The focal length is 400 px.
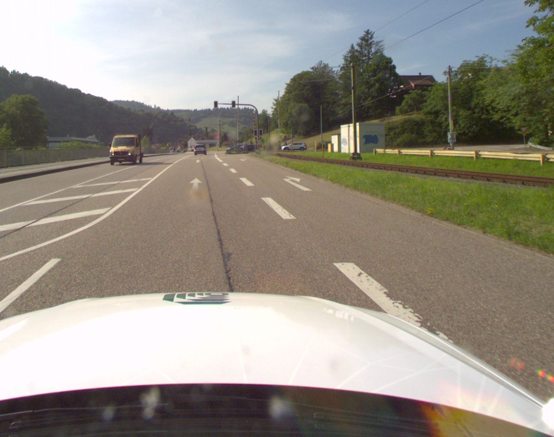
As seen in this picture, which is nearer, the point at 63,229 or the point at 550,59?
the point at 63,229

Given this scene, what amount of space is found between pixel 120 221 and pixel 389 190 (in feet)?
21.1

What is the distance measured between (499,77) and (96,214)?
179ft

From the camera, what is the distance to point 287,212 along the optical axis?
873 centimetres

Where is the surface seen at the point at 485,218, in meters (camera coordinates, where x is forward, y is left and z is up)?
(7.01, -3.04, 0.07)

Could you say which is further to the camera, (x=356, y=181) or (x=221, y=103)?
(x=221, y=103)

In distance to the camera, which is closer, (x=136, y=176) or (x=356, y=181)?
(x=356, y=181)

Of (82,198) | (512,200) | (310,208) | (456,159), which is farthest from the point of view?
(456,159)

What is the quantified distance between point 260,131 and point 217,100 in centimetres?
600

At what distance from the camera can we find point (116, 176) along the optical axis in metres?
17.3

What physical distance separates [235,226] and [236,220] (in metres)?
0.65

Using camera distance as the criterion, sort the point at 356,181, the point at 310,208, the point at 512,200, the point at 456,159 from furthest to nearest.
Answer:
the point at 456,159 > the point at 356,181 > the point at 310,208 > the point at 512,200

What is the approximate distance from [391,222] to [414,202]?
4.80ft

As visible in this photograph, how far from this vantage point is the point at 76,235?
6.21 metres

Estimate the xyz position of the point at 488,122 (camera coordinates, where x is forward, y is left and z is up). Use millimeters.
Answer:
(73147, -33722, 16090)

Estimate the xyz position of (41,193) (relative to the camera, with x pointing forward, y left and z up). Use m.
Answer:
(11.13, 7.16, 0.63)

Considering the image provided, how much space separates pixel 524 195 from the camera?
7.97 meters

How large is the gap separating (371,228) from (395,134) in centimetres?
7449

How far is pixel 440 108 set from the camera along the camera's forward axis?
7827cm

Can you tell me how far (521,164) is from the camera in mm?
19470

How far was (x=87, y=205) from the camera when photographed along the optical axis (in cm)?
897

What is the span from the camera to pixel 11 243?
18.1 feet

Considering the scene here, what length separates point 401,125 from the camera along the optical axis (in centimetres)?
7781
